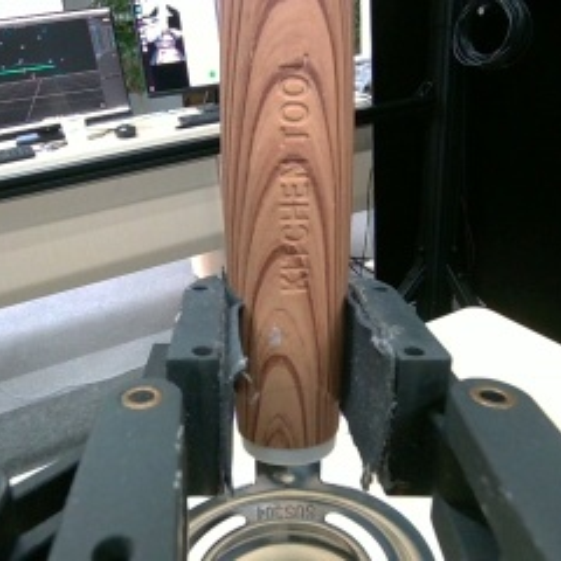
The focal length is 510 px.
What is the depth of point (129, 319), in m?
2.49
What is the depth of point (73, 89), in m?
2.11
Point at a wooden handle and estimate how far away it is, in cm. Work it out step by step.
Position in the image: (288, 220)
Edge pixels: (226, 233), (350, 231)
Span in pixels = √((350 − 226)² + (233 − 231)²) = 124 px
Physical span ≈ 2.4 cm
Distance from the camera = focal length × physical span ÷ span in pixels = 510 × 2.4 ÷ 124 = 9.9 cm
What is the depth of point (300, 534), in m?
0.09
